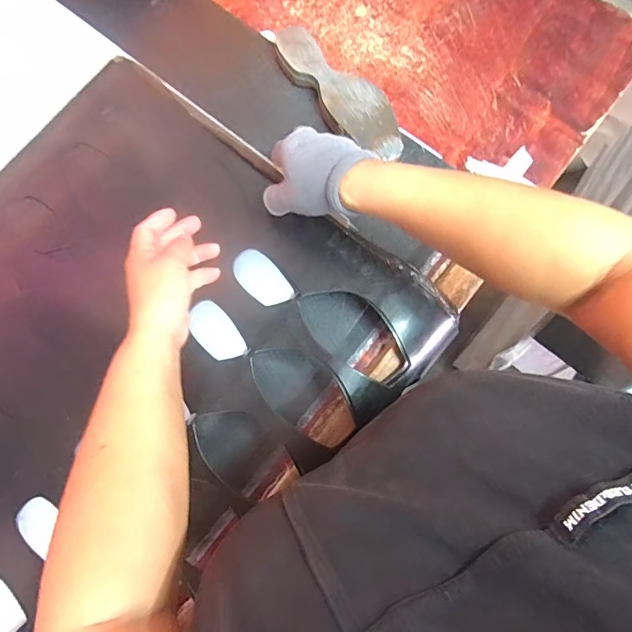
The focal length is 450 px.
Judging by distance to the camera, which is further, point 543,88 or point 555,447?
point 543,88

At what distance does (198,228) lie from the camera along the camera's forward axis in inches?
17.59

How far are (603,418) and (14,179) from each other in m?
0.551

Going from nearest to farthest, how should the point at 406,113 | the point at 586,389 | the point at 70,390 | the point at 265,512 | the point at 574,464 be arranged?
the point at 574,464
the point at 586,389
the point at 265,512
the point at 70,390
the point at 406,113

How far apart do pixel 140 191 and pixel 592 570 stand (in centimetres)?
46.6

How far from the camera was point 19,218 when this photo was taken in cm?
46.2

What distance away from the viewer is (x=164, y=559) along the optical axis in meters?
0.285

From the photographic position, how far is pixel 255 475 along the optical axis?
0.444 meters

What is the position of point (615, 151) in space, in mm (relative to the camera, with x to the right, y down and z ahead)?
(821, -452, 1247)

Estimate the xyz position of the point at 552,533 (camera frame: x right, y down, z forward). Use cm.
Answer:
(8.8, 8.1, 17.0)

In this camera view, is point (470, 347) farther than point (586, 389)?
Yes

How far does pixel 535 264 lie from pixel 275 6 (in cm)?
47.2

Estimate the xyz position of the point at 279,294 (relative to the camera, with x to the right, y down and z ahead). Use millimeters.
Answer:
(-36, -21, 440)

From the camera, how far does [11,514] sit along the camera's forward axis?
40.6cm

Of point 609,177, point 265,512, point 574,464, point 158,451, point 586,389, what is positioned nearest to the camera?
point 574,464

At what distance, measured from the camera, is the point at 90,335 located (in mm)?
439

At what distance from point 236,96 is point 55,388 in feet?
1.230

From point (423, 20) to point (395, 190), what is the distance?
34.5cm

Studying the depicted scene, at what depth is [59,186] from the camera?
0.470 m

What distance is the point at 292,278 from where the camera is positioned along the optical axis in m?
0.445

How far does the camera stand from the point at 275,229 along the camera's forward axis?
45.5cm

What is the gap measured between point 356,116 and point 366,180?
0.582ft

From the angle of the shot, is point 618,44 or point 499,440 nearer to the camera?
point 499,440
